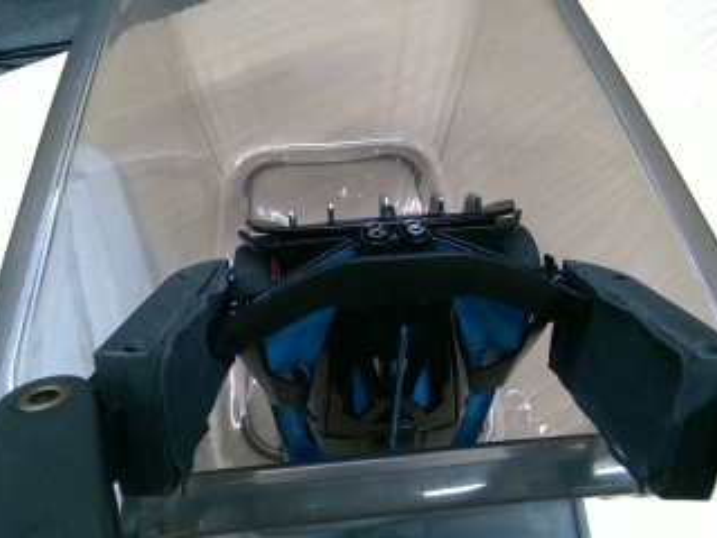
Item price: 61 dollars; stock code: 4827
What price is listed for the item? The listed price is 61 dollars.
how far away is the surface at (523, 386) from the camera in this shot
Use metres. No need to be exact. 0.23
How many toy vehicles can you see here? Just one.
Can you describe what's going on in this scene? A dark gripper with two padded jaws is holding a black and blue toy car by its rear end. The car is over or inside a clear plastic container, which stands on a pale surface.
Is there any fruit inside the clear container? No, there is no fruit in the container.
